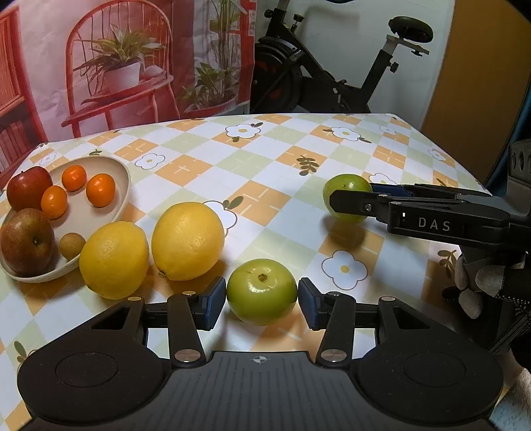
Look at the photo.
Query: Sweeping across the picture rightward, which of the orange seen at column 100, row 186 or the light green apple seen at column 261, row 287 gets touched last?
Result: the light green apple
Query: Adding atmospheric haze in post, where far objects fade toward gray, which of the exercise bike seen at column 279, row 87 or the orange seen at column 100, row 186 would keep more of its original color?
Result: the orange
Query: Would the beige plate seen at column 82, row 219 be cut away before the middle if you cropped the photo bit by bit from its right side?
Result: no
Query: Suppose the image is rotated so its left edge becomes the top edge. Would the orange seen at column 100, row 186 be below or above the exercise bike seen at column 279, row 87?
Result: above
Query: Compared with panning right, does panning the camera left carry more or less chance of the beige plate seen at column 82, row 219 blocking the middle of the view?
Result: more
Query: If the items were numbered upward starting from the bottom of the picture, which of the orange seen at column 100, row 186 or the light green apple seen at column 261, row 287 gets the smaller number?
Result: the light green apple
